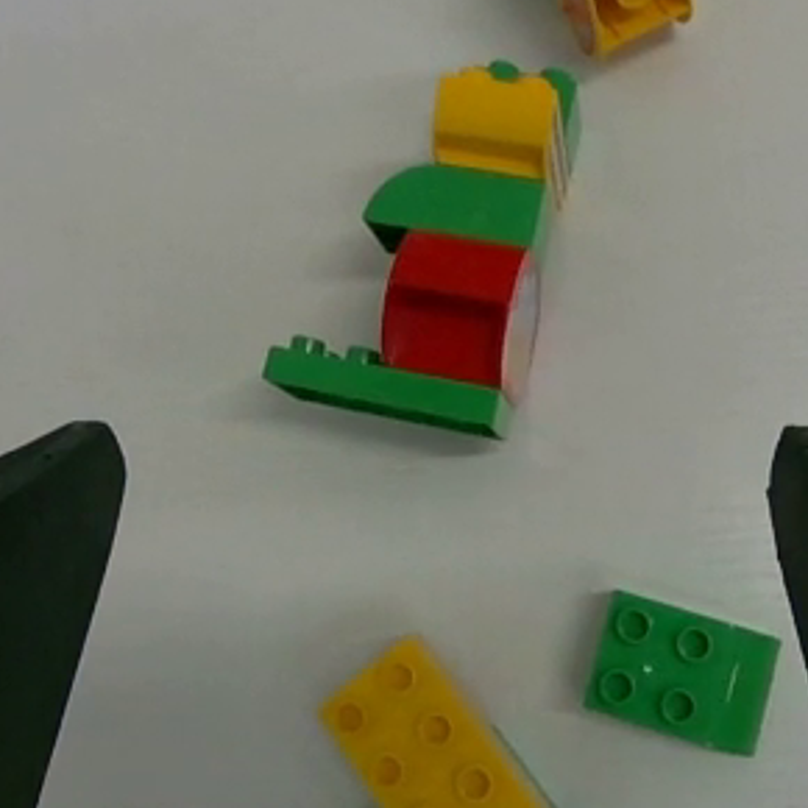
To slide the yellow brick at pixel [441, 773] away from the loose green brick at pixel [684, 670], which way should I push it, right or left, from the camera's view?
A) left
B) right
A
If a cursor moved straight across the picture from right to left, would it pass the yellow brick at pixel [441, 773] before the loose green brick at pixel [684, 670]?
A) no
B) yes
A
